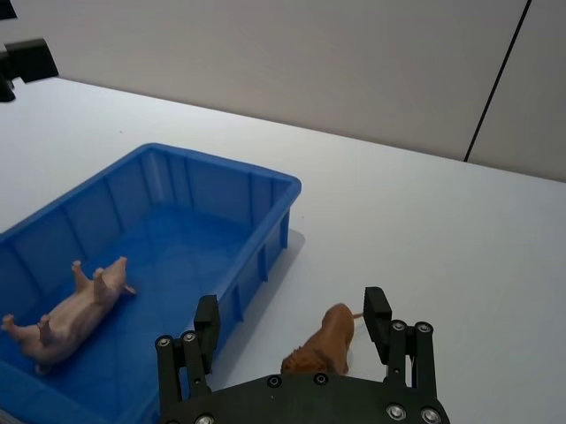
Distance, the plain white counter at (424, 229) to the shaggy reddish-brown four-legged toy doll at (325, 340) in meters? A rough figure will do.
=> 0.22 m
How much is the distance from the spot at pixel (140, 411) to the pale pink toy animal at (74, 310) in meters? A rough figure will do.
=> 0.12 m
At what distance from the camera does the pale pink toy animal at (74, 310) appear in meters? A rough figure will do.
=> 0.24 m
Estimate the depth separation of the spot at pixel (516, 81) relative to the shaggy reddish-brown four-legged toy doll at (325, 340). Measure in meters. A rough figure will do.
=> 0.21 m
